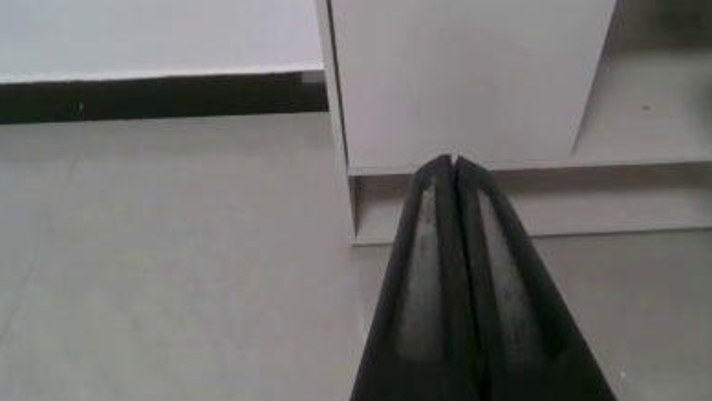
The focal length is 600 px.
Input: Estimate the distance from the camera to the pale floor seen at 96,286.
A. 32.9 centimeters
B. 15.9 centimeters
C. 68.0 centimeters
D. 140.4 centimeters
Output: C
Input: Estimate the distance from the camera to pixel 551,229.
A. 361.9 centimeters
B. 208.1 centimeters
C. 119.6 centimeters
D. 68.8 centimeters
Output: D
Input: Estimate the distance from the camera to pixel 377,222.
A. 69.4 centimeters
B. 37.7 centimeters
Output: A
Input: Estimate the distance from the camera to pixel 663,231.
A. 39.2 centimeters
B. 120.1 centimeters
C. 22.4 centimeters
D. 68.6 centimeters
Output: D
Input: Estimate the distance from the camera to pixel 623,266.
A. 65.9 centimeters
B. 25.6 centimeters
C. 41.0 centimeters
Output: A
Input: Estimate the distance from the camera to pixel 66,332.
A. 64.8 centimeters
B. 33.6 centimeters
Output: A
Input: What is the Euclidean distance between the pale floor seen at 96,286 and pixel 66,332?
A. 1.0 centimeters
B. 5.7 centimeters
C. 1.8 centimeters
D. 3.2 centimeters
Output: B
